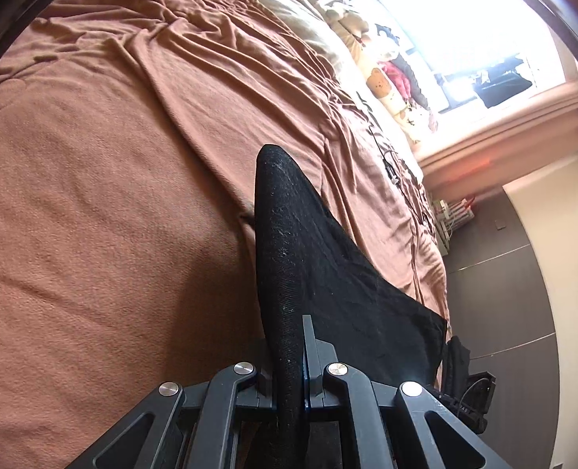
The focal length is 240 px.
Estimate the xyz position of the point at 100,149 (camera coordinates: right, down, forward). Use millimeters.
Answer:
(-145, -70, 137)

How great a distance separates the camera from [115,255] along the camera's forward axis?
0.123m

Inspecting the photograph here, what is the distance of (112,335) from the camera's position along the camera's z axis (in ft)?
0.338

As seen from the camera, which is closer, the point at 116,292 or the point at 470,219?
the point at 116,292

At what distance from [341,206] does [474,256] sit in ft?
5.590

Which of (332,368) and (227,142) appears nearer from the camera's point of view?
(332,368)

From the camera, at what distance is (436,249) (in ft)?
2.405

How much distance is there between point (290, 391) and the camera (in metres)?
0.072

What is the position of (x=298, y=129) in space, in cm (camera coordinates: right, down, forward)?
(1.5, -17.2, 36.6)

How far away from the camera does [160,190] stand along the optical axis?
0.165 m

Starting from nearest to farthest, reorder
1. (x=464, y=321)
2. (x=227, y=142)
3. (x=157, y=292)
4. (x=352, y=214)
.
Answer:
(x=157, y=292)
(x=227, y=142)
(x=352, y=214)
(x=464, y=321)

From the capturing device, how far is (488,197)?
1.484 meters

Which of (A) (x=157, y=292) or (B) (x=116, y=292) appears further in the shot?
(A) (x=157, y=292)

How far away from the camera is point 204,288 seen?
163 mm

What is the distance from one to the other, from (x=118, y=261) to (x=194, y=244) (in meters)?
0.059

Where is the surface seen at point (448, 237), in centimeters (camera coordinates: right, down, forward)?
(123.4, -0.3, 157.7)

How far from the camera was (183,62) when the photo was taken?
0.806 ft

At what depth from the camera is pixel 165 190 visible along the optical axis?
168 millimetres

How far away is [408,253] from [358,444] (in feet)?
1.976

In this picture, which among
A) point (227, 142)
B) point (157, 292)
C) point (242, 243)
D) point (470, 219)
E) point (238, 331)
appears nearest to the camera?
point (157, 292)

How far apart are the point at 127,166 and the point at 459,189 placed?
2.025 metres

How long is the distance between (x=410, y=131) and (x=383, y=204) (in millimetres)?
1265

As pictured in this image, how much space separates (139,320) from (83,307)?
3.8cm
